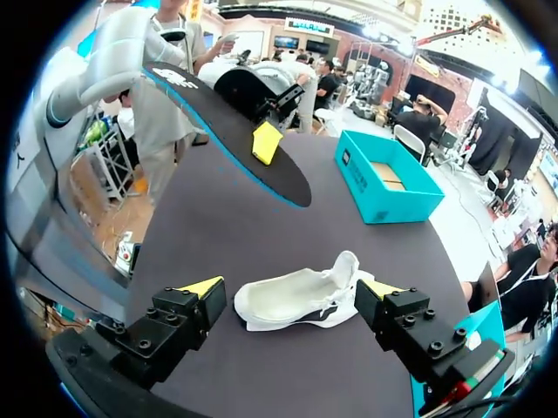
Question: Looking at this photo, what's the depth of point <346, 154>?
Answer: Point <346, 154> sits about 24.8in away.

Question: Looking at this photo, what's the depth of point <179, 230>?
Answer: Point <179, 230> sits about 16.8in away.

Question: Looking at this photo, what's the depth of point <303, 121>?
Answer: Point <303, 121> sits about 88.5in away.

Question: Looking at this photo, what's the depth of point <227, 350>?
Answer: Point <227, 350> sits about 10.4in away.

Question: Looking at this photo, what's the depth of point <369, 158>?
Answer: Point <369, 158> sits about 30.2in away.

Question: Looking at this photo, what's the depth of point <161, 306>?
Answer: Point <161, 306> sits about 2.3in away.

